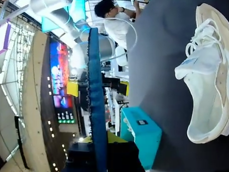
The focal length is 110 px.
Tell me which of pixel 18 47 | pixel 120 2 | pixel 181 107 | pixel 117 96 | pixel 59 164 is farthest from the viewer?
pixel 59 164

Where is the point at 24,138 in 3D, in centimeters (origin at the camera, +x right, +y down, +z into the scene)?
(-453.4, 268.2, 342.6)

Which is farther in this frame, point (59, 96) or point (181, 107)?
point (59, 96)

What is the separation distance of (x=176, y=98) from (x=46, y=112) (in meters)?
6.632

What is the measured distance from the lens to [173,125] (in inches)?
13.76

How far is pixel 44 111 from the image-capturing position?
5.028 metres

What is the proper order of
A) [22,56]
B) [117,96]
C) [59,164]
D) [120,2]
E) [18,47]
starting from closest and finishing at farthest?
[120,2]
[117,96]
[18,47]
[22,56]
[59,164]

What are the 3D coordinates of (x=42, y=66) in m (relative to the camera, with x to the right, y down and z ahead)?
(-4.137, -1.215, 5.072)

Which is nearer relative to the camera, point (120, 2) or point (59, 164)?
point (120, 2)

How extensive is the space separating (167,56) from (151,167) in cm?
60.9

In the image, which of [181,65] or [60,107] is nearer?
[181,65]

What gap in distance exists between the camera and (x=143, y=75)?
658mm

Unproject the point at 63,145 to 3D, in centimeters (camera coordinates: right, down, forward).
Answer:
(-363.4, 429.2, 613.0)

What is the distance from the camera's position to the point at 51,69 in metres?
5.750

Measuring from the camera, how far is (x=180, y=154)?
27.0 cm

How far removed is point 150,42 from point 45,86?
6397 mm

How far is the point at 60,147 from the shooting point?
5832mm

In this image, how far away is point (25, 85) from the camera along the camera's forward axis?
3.904 metres

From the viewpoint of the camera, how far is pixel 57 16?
36.4 centimetres

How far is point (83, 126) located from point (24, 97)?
167.76 inches

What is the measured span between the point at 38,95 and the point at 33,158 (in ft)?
12.298

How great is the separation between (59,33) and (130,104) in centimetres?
517.9

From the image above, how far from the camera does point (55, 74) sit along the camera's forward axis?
5863 mm
